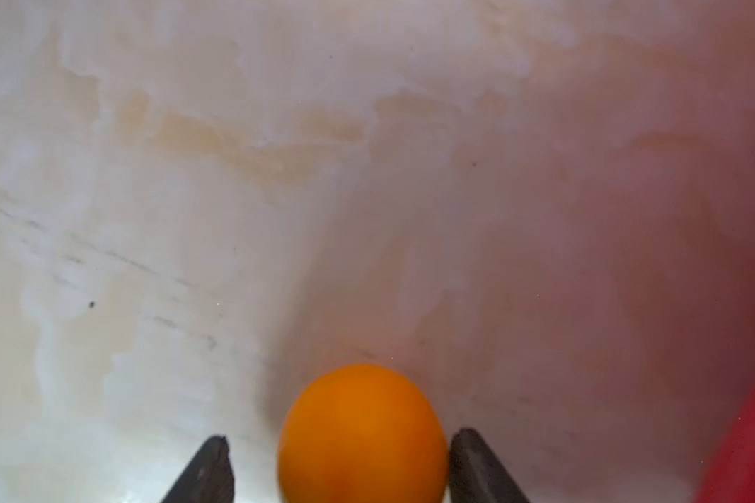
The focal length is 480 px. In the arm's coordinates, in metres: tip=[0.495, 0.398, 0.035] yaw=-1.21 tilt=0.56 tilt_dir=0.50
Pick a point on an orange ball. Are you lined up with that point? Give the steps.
Orange ball: pixel (363, 463)
Spot straight below the gripper: (336, 458)
Error right in the image ≈ 0.006 m
Error up in the image ≈ 0.004 m
Image right, in the arm's axes = (cos(yaw), sin(yaw)) = (cos(-1.21), sin(-1.21)) = (0.353, -0.936)
Image up, in the arm's axes = (-sin(yaw), cos(yaw)) = (0.936, 0.353)
Move = error right · image right + error up · image up = 0.006 · (0.353, -0.936) + 0.004 · (0.936, 0.353) = (0.006, -0.004) m
Goal = tip + move = (0.495, 0.398) + (0.006, -0.004) = (0.501, 0.394) m
Distance to move = √(0.006² + (-0.004)²) = 0.007 m
Lined up (within 0.02 m)? 0.007 < 0.02, so yes
